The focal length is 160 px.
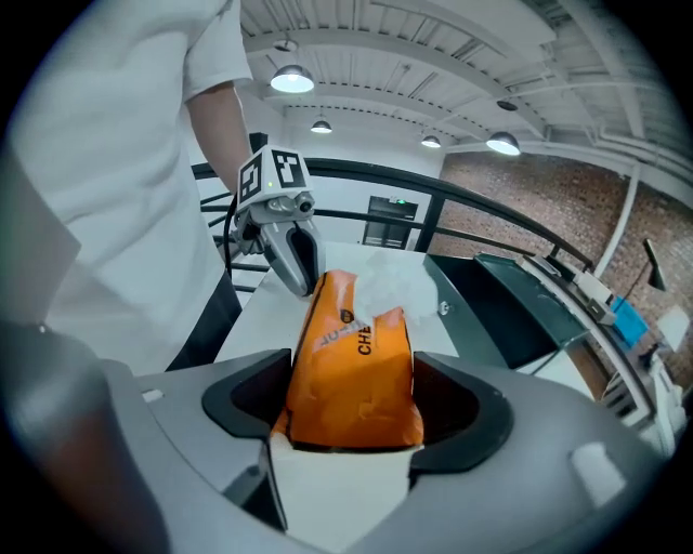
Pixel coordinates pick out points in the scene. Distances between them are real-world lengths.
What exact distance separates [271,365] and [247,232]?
0.198 metres

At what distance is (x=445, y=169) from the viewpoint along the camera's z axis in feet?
13.739

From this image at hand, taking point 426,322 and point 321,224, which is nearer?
point 426,322

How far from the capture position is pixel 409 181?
0.683 meters

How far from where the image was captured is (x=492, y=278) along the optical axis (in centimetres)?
25.3

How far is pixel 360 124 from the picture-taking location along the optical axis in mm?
3620

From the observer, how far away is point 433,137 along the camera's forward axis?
298.1 centimetres

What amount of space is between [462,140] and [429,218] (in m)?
5.305

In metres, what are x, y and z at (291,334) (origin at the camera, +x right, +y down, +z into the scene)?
(-0.069, 0.074, 0.189)

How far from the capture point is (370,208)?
5253 millimetres

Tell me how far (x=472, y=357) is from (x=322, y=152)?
5.410 metres

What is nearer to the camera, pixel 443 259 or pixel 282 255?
pixel 282 255

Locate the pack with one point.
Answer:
[357,367]

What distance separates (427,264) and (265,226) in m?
0.280

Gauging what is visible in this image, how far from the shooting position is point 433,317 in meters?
0.237

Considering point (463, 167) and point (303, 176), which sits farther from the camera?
point (463, 167)

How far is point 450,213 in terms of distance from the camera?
4.077m

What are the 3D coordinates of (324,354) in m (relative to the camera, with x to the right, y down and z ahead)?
(-0.014, 0.048, 0.091)
